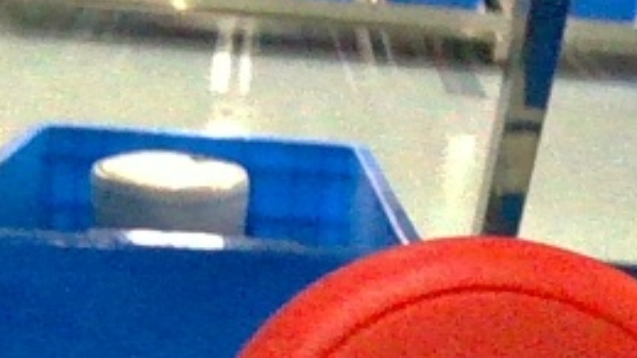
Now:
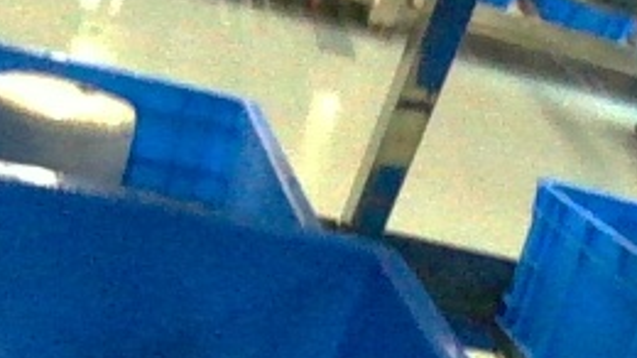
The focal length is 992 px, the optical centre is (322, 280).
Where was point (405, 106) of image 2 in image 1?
[514, 129]
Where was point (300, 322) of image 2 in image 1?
hidden
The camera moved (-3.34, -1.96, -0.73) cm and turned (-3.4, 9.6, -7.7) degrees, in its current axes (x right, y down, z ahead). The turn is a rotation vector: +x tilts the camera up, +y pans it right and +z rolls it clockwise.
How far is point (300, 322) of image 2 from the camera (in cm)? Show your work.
Match in image 1: hidden, so can't triangulate
Depth by eye ≈ 59.0 cm
